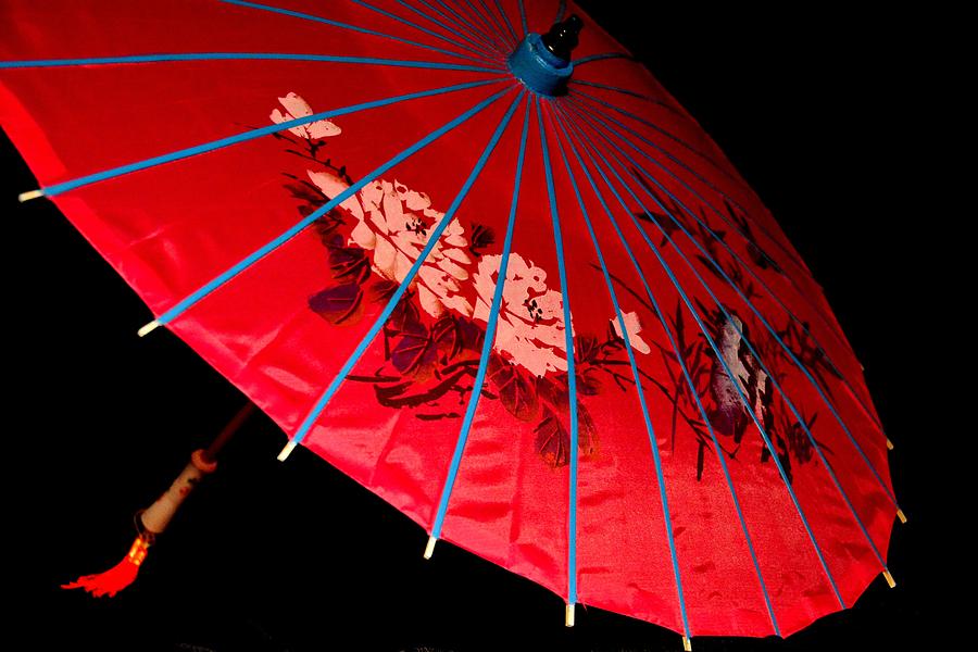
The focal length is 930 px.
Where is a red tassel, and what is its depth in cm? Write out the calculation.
Position in the image: (115, 573)
Endpoints: (62, 588), (149, 546)
Size in the image = √((149 − 62)² + (588 − 546)²) = 97 px
Real size ≈ 6.9 cm
Depth = focal length × real size / size in the image = 930 × 6.9 / 97 = 66.2 cm
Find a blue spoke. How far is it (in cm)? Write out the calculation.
Position in the image: (630, 362)
Endpoints: (561, 118), (687, 636)
Size in the image = √((687 − 561)² + (636 − 118)²) = 533 px
Real size ≈ 32.8 cm
Depth = focal length × real size / size in the image = 930 × 32.8 / 533 = 57.2 cm
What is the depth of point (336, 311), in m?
0.513
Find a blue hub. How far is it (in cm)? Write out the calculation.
Position in the image: (540, 67)
Endpoints: (516, 48), (566, 89)
Size in the image = √((566 − 516)² + (89 − 48)²) = 65 px
Real size ≈ 4.3 cm
Depth = focal length × real size / size in the image = 930 × 4.3 / 65 = 61.5 cm
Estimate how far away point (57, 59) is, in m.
0.491
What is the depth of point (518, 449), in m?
0.536
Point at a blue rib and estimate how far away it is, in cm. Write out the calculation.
Position in the image: (684, 368)
Endpoints: (562, 112), (779, 634)
Size in the image = √((779 − 562)² + (634 − 112)²) = 565 px
Real size ≈ 37.1 cm
Depth = focal length × real size / size in the image = 930 × 37.1 / 565 = 61.1 cm
